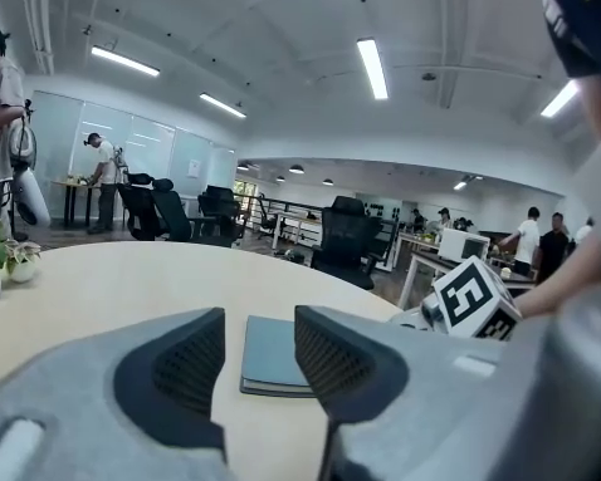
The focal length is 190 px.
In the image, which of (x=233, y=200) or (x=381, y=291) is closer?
(x=233, y=200)

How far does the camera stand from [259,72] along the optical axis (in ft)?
9.89

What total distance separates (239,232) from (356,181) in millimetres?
4222

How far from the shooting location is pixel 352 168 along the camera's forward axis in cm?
530.6

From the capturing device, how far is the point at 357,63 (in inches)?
99.30

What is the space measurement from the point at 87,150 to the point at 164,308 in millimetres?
4387

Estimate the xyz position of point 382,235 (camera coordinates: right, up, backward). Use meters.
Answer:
(1.671, 0.079, -3.844)

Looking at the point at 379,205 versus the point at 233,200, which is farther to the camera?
the point at 379,205

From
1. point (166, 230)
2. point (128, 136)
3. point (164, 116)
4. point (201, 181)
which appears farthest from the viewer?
point (201, 181)

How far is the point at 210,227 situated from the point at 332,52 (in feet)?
11.42

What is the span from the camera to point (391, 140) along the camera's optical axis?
11.267 feet

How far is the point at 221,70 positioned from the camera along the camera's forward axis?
9.180 feet

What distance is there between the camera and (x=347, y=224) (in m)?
1.96

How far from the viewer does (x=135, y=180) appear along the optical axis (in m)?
1.40

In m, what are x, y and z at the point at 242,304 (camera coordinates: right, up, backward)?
(-0.121, -0.140, -0.388)

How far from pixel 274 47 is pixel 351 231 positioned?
130.33 inches

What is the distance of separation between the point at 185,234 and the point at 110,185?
2.21m

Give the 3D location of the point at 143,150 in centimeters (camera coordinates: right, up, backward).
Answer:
(-330.6, 191.4, -289.4)

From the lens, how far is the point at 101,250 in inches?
14.39

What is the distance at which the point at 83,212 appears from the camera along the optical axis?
82.86 inches

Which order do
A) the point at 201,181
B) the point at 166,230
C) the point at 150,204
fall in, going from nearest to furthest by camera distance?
1. the point at 150,204
2. the point at 166,230
3. the point at 201,181

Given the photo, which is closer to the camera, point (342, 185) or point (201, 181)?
point (201, 181)

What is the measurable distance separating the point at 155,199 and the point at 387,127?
4227 millimetres
